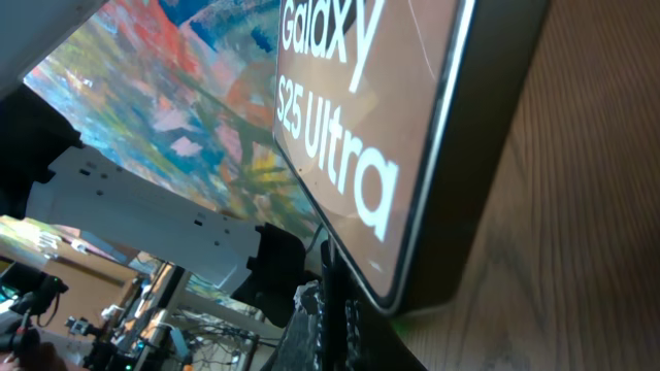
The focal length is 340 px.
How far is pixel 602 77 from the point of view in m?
0.32

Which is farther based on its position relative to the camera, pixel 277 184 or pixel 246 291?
pixel 277 184

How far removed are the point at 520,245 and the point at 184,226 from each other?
312 mm

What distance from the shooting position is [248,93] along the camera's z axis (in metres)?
0.96

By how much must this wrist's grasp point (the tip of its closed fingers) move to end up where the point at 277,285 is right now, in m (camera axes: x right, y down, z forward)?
(-0.051, 0.072, 0.256)

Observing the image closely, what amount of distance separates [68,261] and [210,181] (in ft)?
10.21

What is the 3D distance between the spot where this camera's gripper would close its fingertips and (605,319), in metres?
0.24

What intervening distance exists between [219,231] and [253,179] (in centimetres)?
101.3

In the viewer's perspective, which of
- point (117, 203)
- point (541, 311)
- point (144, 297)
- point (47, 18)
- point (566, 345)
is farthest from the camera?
point (144, 297)

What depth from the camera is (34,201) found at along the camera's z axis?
0.27m

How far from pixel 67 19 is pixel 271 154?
0.96m

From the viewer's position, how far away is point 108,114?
1218 mm

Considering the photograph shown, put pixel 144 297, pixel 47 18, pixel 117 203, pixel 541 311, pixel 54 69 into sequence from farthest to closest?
pixel 144 297, pixel 54 69, pixel 117 203, pixel 541 311, pixel 47 18

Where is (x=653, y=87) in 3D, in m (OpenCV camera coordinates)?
(0.276, -0.082, 0.280)

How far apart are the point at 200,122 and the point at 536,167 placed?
3.381 feet

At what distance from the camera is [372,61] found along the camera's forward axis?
4.1cm

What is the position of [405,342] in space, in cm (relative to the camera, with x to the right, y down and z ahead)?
(8.3, 16.8, 35.1)

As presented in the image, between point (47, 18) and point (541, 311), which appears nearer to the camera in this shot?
point (47, 18)

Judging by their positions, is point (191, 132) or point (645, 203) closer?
point (645, 203)

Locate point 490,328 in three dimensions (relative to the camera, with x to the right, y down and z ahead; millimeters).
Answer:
(141, 125, 286)

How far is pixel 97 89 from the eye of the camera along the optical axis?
1.12 m

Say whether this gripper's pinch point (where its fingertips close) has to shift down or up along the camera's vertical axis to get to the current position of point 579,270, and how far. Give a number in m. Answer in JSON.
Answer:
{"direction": "down", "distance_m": 0.032}

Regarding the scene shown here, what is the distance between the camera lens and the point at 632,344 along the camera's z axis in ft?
0.69

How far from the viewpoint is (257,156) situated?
1.19 metres

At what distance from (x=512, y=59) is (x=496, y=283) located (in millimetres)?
323

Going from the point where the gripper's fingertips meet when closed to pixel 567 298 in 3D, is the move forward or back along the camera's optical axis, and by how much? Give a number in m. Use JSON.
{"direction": "forward", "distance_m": 0.156}

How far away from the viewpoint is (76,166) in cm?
28.8
